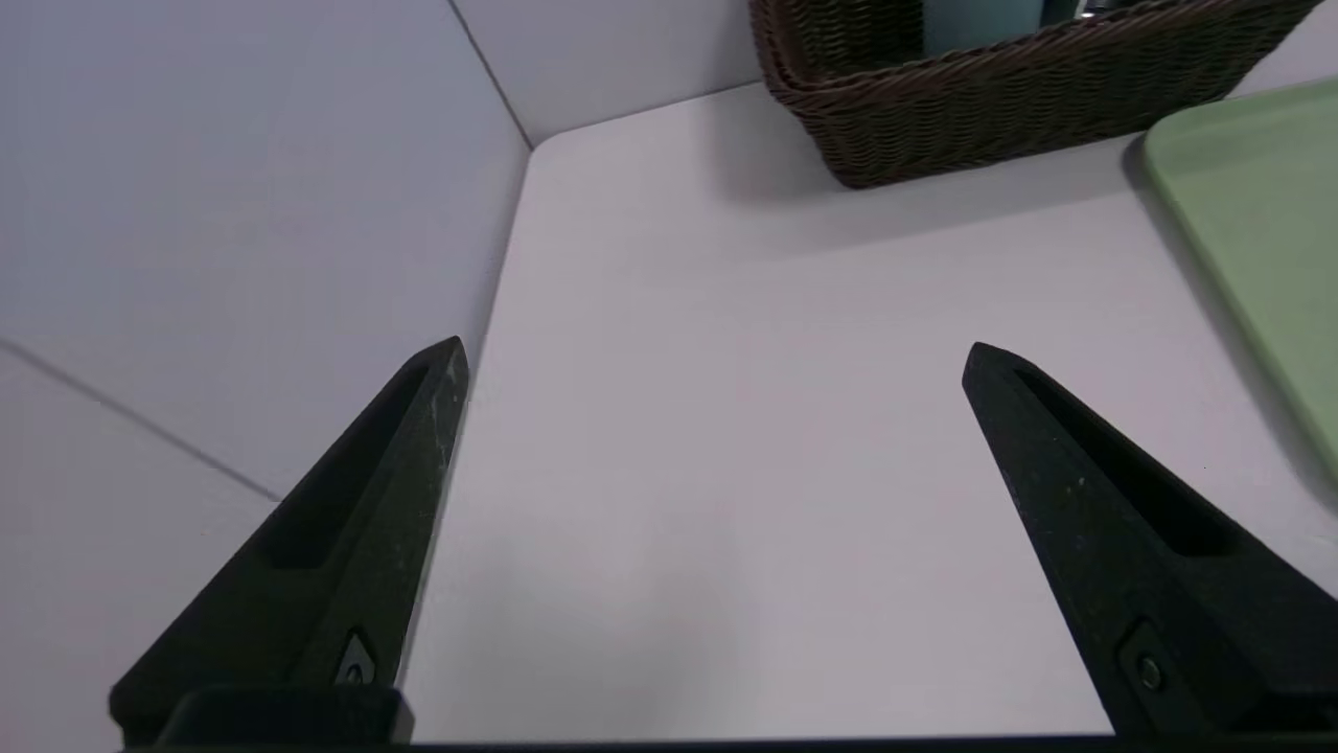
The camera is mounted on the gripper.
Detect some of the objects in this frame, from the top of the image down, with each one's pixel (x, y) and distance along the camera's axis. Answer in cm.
- brown wicker basket: [876, 113], 37.2 cm
- green tray: [1251, 183], 36.0 cm

